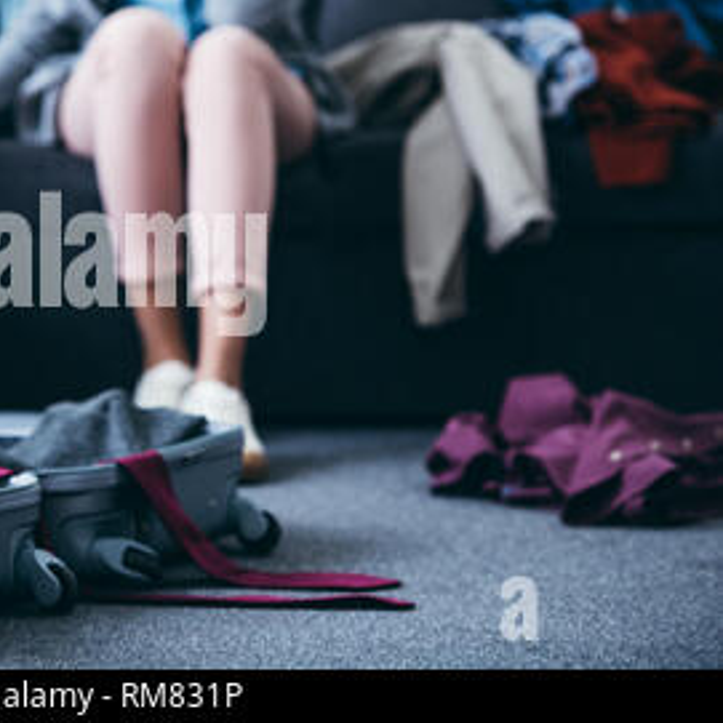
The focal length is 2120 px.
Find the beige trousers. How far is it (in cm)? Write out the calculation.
Pixel: (454, 148)
Edge pixels: (428, 25), (462, 313)
Apparent size = √((462 − 428)² + (313 − 25)²) = 290 px
Real size ≈ 44.0 cm
Distance = focal length × real size ÷ apparent size = 2120 × 44.0 ÷ 290 = 321.7 cm
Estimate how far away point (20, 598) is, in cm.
226.7
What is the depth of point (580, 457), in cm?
270.0
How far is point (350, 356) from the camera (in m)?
3.300
